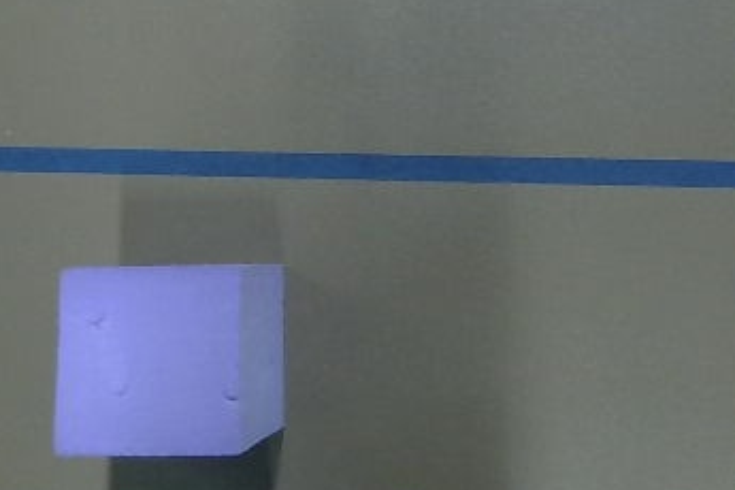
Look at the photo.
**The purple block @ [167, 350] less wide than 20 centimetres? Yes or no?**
Yes.

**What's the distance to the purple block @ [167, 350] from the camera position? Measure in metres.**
0.318

